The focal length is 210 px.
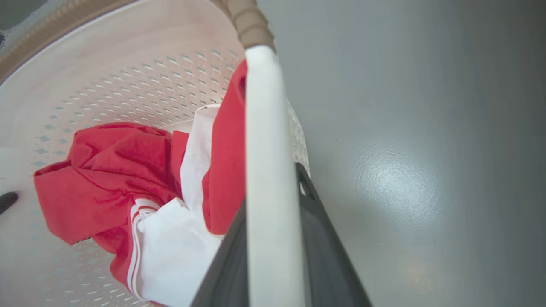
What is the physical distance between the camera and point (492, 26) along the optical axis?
208 mm

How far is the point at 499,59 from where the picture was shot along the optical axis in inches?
7.92

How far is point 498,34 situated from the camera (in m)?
0.20

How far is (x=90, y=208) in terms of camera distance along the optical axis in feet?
0.55

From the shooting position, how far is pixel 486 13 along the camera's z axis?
0.706 ft

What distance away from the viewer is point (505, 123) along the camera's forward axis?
0.19 m

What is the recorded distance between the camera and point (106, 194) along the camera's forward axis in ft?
0.54
